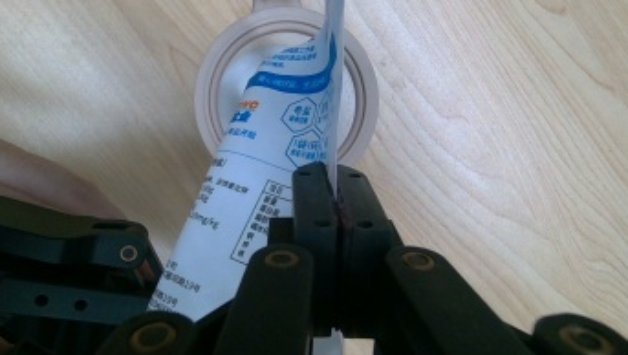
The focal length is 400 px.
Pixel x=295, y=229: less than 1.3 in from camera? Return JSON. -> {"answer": false}
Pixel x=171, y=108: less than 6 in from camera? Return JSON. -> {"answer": false}
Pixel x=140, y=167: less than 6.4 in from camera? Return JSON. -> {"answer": false}
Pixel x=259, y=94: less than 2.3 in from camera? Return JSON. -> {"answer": false}
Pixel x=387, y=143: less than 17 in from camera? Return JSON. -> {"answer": true}
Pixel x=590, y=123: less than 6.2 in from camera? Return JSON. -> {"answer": false}
